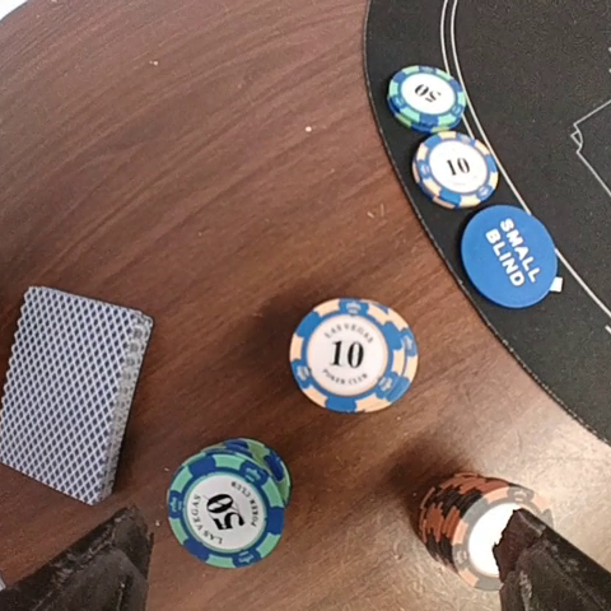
To face the blue disc at pixel (505, 247) head-on, the hand should translate 8.2 cm to the right and 4.2 cm up.
The depth of the blue disc at pixel (505, 247) is 18.0 cm.
